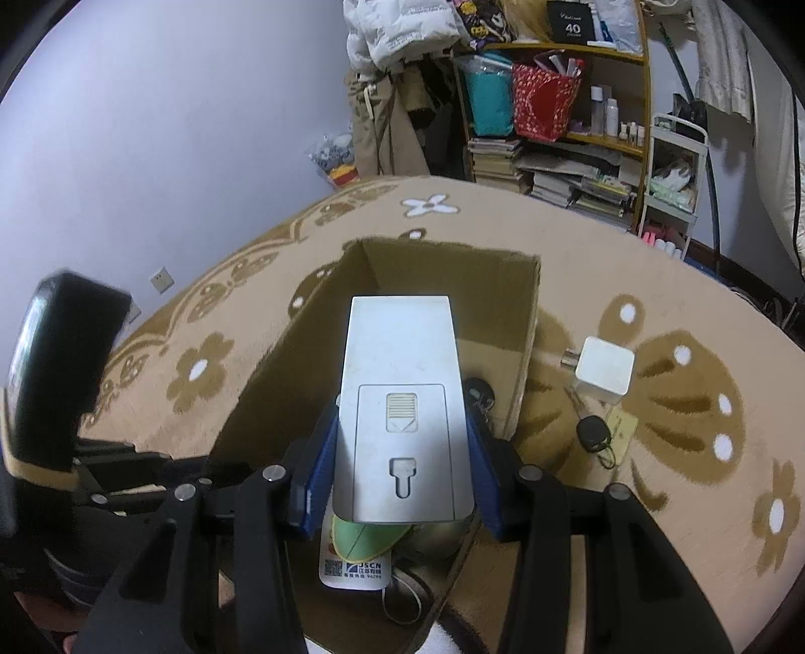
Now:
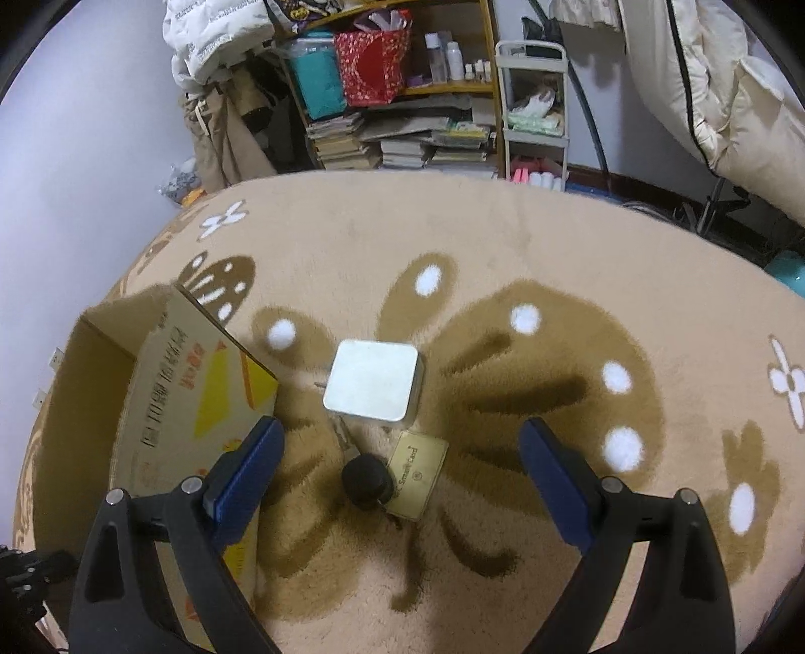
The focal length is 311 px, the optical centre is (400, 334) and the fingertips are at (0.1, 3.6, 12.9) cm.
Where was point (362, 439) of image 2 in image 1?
[588, 406]
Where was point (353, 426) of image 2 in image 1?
[581, 396]
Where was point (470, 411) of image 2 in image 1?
[651, 402]
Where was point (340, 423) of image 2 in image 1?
[573, 392]
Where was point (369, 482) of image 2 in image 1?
[599, 433]
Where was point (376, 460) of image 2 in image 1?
[601, 420]
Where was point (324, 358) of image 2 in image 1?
[561, 346]
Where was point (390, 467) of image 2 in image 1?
[607, 426]
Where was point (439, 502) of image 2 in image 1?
[631, 455]
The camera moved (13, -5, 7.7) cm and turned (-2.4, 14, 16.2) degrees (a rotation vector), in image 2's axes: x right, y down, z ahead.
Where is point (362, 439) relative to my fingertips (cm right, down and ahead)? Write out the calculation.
Match in image 1: (588, 406)
Lens distortion: too large to triangulate
Depth: about 17.5 cm
Right of the camera: about -2.3 cm
Down from the camera: about 6.2 cm
Offset = (right, down, depth) - fingertips = (-2.3, 6.2, 17.5) - (0.1, 3.6, 12.9) = (-2.4, 2.6, 4.6) cm
Would the fingertips close on that exact spot? no
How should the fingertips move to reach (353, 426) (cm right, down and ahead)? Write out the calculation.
Match in image 1: (581, 396)
Lens distortion: too large to triangulate
Depth: about 18.1 cm
Right of the camera: about -2.9 cm
Down from the camera: about 5.6 cm
Offset = (right, down, depth) - fingertips = (-2.9, 5.6, 18.1) - (0.1, 3.6, 12.9) = (-3.0, 2.0, 5.2) cm
Would the fingertips close on that exact spot? no
